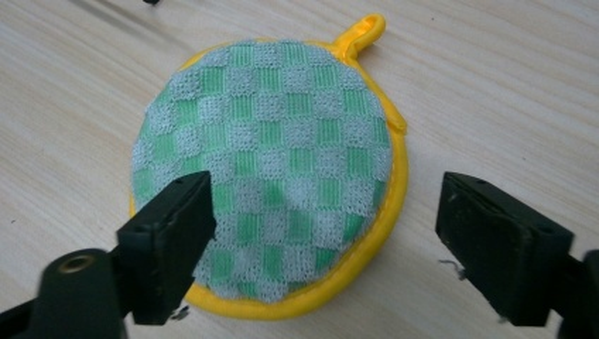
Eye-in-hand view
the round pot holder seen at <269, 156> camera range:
11.3 cm
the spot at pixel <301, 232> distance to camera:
10.8 cm
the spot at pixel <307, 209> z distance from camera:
10.9 cm
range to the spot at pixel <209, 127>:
11.6 cm
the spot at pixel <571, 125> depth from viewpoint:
14.2 cm
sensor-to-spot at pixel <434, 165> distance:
14.2 cm
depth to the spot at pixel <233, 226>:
11.0 cm
